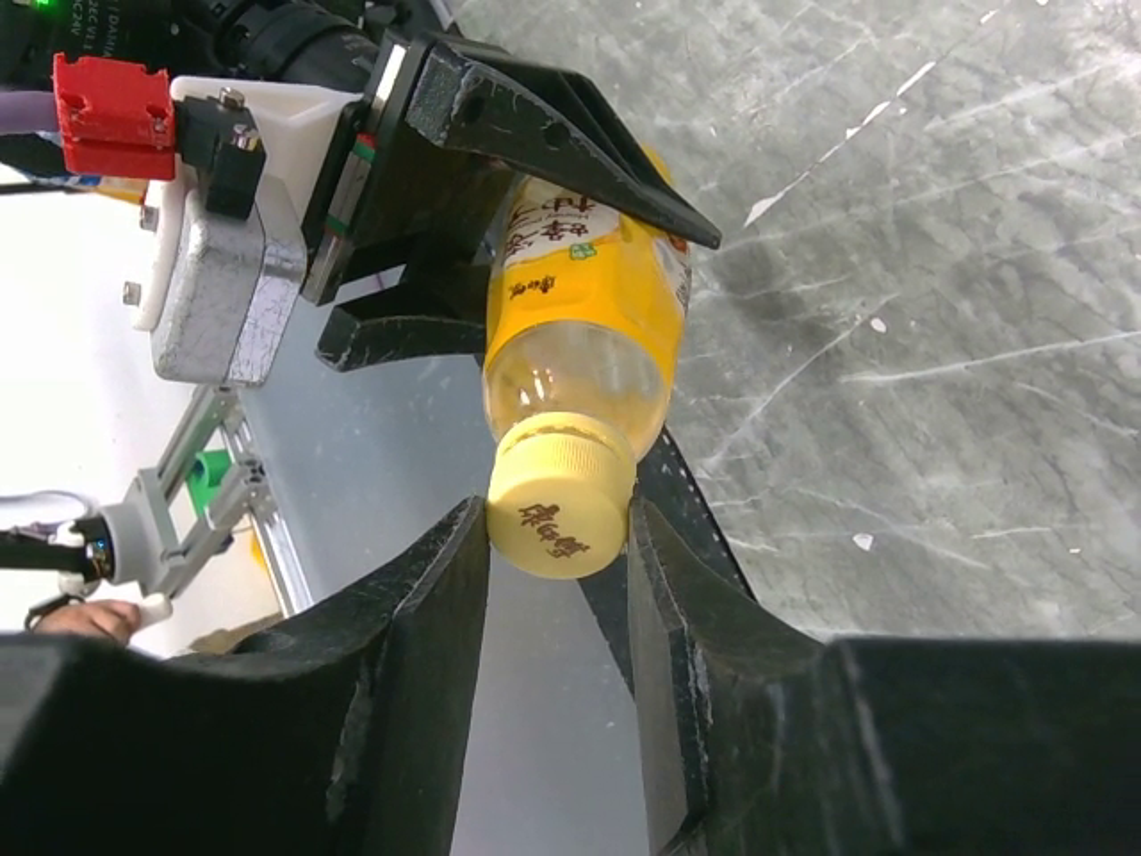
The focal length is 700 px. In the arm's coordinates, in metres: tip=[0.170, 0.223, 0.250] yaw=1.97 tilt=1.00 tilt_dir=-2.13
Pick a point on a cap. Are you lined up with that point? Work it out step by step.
Cap: at (564, 473)
Going straight down, the gripper lands at: (558, 511)
Gap right in the picture ≈ 0.010 m
Gap up in the picture ≈ 0.010 m
Picture right, in the arm's axes = (cos(yaw), sin(yaw)) = (cos(1.97), sin(1.97)) = (-0.389, 0.921)
Picture up, in the arm's axes = (-sin(yaw), cos(yaw)) = (-0.921, -0.389)
Move = gap right × picture right + gap up × picture up = 0.010 × (-0.389, 0.921) + 0.010 × (-0.921, -0.389) = (-0.013, 0.005) m
Goal = tip + move = (0.170, 0.223) + (-0.013, 0.005) = (0.157, 0.228) m
Distance to move = √((-0.013)² + 0.005²) = 0.014 m
Lined up (within 0.02 m)? 0.014 < 0.02, so yes
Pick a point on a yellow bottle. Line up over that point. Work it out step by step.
Yellow bottle: at (589, 304)
Going straight down, the gripper lands at: (558, 511)
Gap right in the picture ≈ -0.020 m (as if seen from straight overhead; perspective puts the point's pixel right of the landing spot)
Gap up in the picture ≈ 0.045 m
Picture right, in the arm's axes = (cos(yaw), sin(yaw)) = (cos(1.97), sin(1.97)) = (-0.389, 0.921)
Picture up, in the arm's axes = (-sin(yaw), cos(yaw)) = (-0.921, -0.389)
Move = gap right × picture right + gap up × picture up = -0.020 × (-0.389, 0.921) + 0.045 × (-0.921, -0.389) = (-0.034, -0.036) m
Goal = tip + move = (0.170, 0.223) + (-0.034, -0.036) = (0.136, 0.187) m
Distance to move = √((-0.034)² + (-0.036)²) = 0.050 m
Already lined up (within 0.02 m)? 0.050 ≥ 0.02, so no
